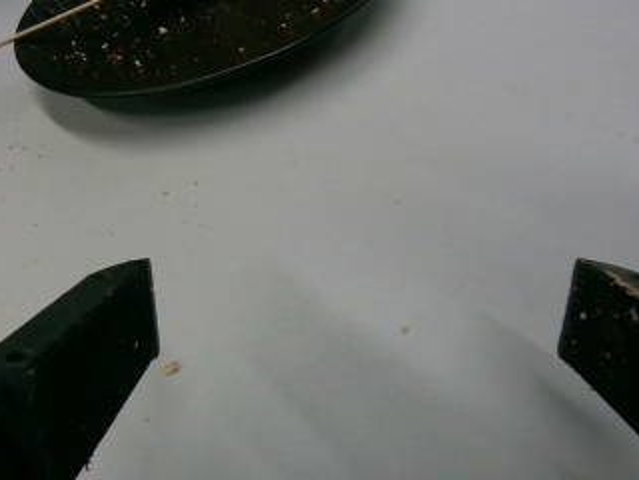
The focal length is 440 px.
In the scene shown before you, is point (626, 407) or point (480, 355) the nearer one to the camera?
point (626, 407)

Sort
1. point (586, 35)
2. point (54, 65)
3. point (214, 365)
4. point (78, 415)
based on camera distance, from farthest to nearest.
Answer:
point (54, 65) > point (586, 35) > point (214, 365) > point (78, 415)

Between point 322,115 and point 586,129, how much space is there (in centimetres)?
9.9

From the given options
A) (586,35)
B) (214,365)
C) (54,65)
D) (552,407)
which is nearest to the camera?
(552,407)

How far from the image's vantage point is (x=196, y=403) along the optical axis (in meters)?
0.121

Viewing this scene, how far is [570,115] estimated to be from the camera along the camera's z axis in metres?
0.159

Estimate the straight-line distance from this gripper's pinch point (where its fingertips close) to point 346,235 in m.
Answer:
0.034

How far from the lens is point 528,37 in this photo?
18.9 centimetres

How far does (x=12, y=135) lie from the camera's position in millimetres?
214

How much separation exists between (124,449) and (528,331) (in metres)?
0.114

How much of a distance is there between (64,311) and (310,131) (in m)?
0.129

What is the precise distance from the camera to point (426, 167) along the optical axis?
15.6 cm

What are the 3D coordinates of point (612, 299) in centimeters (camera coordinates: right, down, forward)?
(5.0, 1.0, 7.4)

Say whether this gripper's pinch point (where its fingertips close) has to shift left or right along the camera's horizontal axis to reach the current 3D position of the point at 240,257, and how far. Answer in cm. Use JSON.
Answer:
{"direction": "left", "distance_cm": 3.5}

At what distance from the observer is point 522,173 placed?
0.147 metres

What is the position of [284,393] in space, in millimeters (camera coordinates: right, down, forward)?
(-10, 42, 118)

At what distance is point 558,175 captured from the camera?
14.4cm

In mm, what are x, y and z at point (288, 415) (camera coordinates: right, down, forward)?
(-8, 46, 115)

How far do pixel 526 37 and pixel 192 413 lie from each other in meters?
0.198

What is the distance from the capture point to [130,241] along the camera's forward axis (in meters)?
0.160

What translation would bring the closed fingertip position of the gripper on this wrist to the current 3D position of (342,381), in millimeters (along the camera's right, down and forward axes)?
(-2, 32, 5)

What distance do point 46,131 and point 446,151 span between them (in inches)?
7.42

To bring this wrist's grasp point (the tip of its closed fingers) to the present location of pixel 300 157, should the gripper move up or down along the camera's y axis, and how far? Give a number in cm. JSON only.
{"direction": "up", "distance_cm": 3.9}

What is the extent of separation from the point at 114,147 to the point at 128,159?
0.043ft

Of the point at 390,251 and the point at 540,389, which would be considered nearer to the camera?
the point at 540,389

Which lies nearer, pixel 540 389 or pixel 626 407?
pixel 626 407

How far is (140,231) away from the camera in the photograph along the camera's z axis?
16.2cm
